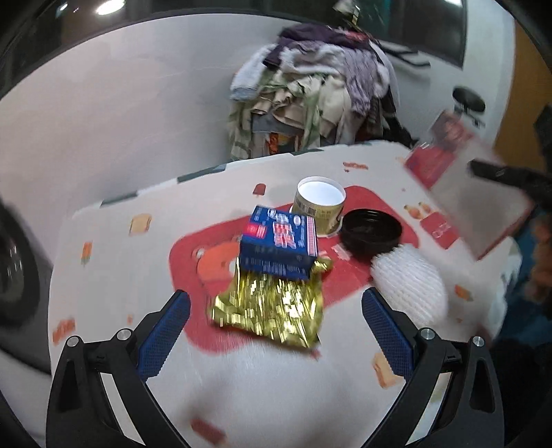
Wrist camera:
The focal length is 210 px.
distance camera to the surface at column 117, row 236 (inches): 11.3
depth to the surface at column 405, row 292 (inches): 7.8
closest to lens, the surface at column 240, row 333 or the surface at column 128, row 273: surface at column 240, row 333
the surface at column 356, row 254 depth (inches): 11.3
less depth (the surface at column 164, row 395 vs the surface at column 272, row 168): surface at column 164, row 395
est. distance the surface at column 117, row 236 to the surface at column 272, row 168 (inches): 13.2
